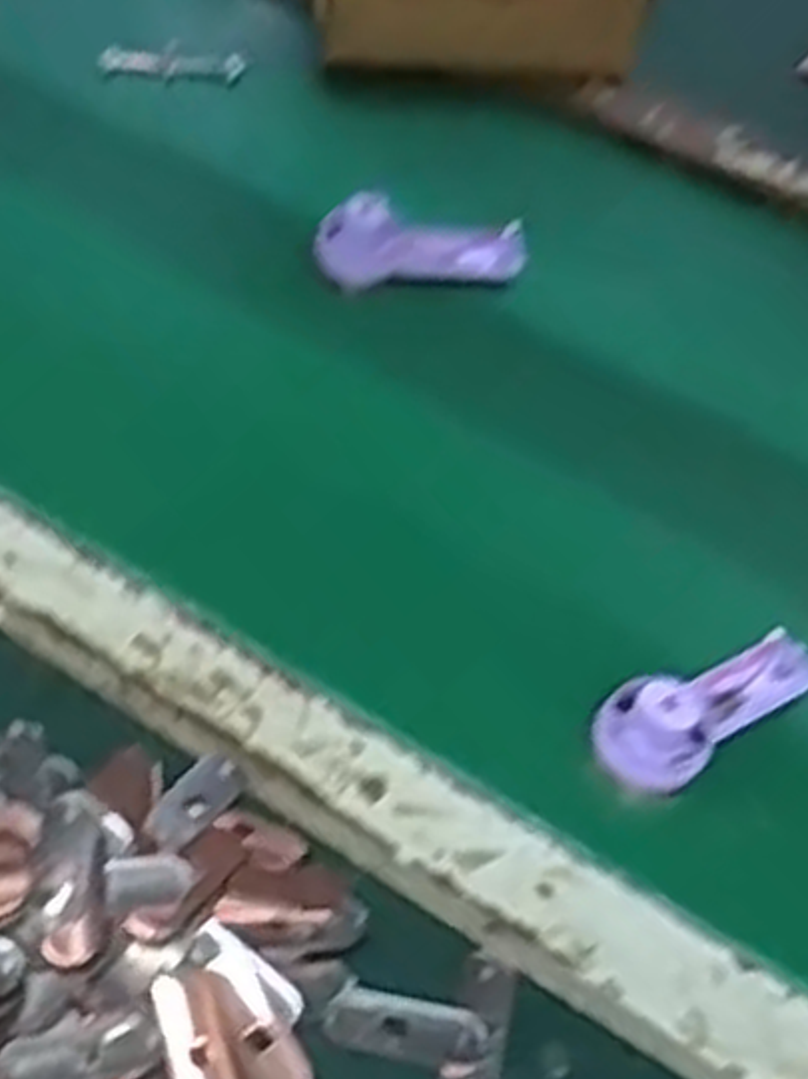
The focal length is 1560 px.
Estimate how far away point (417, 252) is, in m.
0.713
